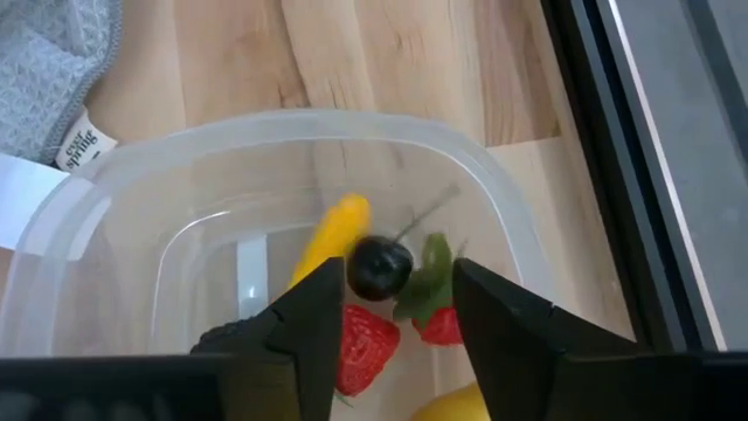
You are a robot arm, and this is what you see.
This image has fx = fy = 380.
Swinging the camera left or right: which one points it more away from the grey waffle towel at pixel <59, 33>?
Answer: right
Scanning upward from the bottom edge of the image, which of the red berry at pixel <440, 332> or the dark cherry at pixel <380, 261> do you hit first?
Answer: the red berry
